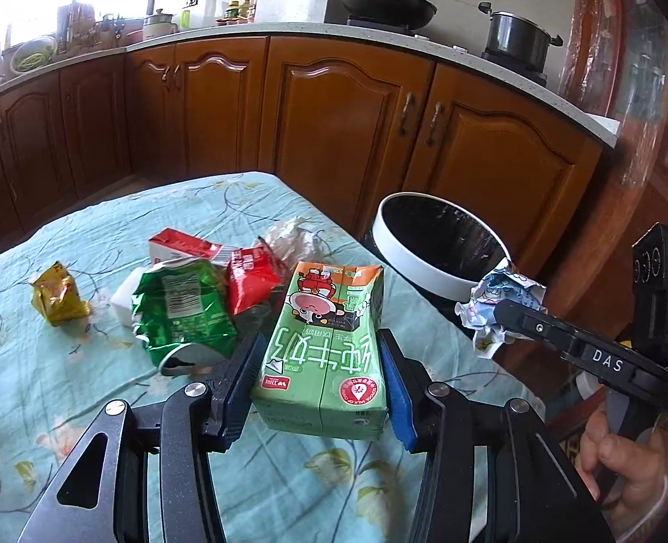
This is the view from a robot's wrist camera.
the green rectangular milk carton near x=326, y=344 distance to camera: 4 inches
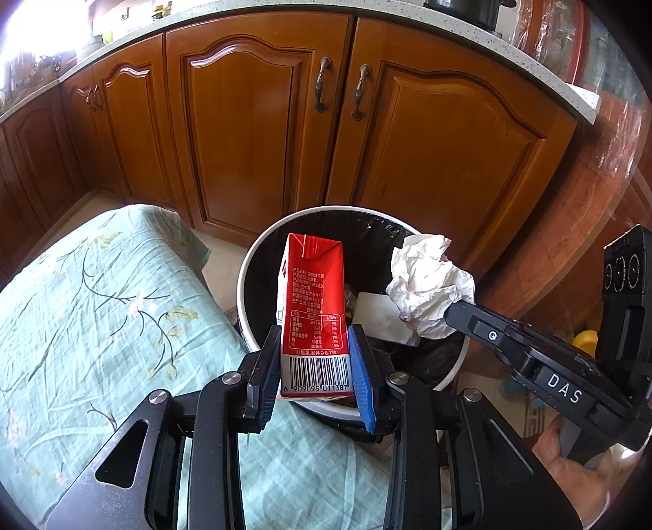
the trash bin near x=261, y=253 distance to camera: 8 inches
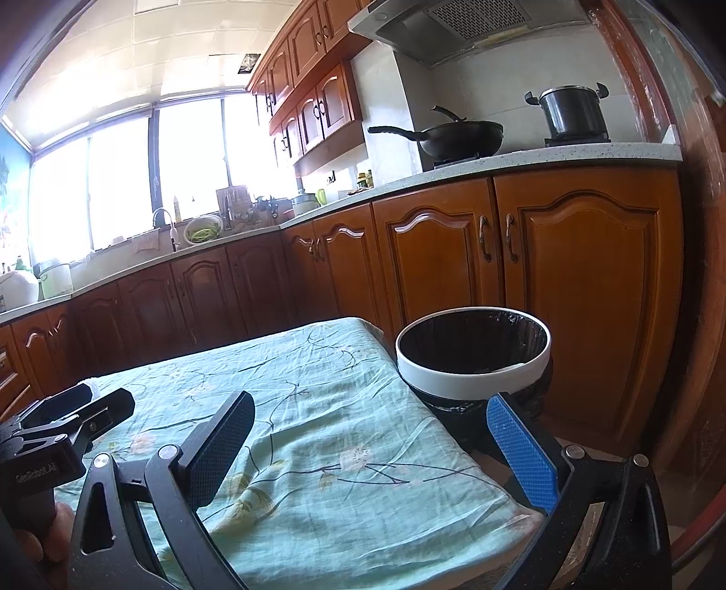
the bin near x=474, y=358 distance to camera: 17 inches
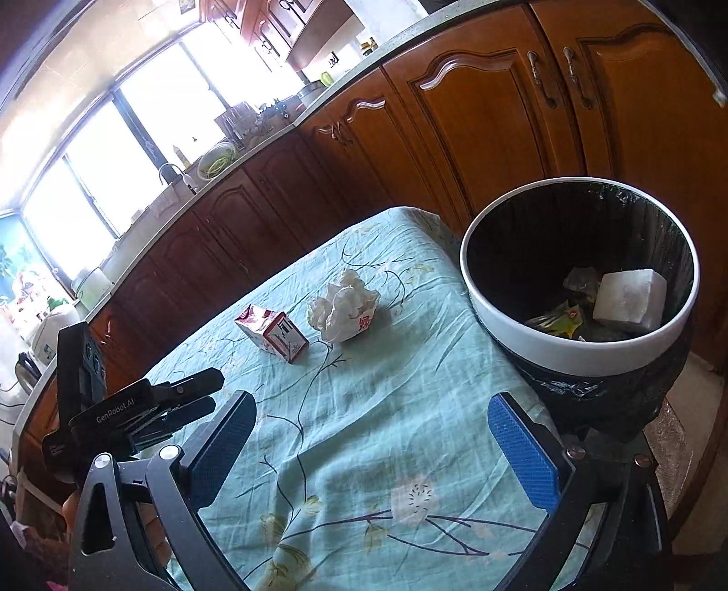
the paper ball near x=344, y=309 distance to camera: 9 inches
